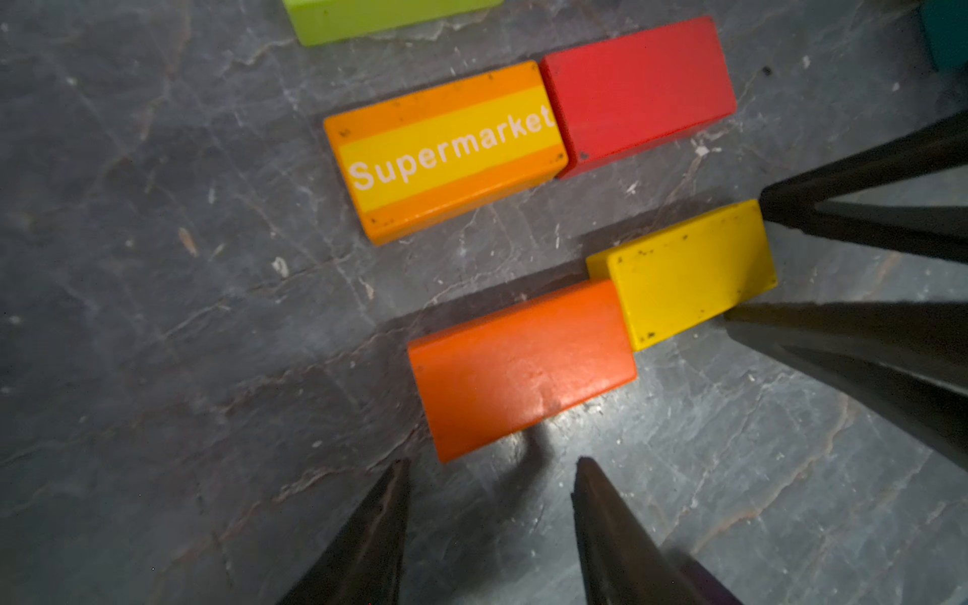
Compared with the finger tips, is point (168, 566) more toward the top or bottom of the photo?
bottom
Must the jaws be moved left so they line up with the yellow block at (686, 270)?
nope
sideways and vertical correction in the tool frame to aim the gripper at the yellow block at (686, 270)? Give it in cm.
right by 6.1 and up by 4.6
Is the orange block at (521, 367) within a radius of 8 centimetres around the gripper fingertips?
yep
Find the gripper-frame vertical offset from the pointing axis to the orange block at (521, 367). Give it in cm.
up by 3.1
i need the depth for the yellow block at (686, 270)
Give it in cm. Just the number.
10.5
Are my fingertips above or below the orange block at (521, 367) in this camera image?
below
